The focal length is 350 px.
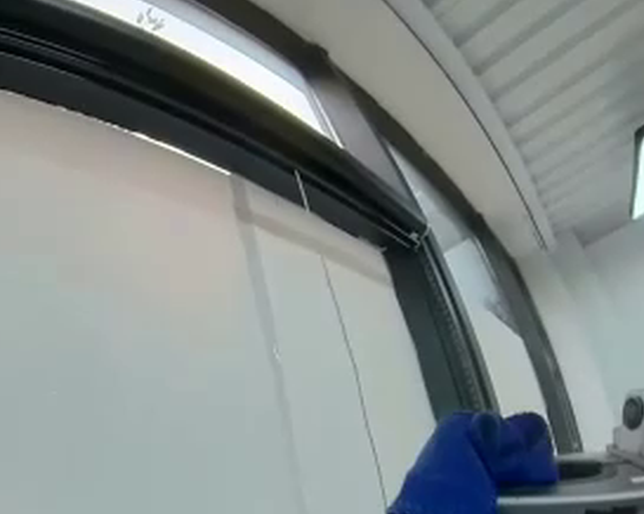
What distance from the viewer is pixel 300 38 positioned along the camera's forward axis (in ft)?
4.15

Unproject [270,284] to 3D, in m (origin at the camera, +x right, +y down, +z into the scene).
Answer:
(-0.064, 0.033, 0.456)

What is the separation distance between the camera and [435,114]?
68.14 inches

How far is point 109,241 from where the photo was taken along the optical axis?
30.4cm

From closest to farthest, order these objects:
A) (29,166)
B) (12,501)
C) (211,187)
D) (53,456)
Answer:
(12,501) → (53,456) → (29,166) → (211,187)

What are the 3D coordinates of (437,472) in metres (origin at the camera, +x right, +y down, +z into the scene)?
(0.052, 0.084, 0.132)

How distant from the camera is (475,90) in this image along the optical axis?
171.2cm

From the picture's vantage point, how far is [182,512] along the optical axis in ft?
0.69

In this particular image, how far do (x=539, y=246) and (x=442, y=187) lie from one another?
1557mm

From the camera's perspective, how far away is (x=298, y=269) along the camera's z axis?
1.719 feet

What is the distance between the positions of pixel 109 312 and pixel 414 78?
63.32 inches

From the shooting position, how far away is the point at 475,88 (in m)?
1.70

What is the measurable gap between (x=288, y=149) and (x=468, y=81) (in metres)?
1.51

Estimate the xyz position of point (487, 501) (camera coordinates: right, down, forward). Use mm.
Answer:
(70, 87, 118)

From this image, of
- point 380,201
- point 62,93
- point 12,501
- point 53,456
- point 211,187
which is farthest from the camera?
point 380,201

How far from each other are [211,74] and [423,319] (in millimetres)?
551

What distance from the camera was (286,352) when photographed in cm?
40.7

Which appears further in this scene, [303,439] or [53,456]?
[303,439]

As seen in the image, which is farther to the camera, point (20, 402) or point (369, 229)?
point (369, 229)

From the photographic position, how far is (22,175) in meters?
0.27

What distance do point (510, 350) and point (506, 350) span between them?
0.13 metres

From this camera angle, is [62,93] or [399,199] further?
[399,199]

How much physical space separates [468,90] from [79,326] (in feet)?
6.23
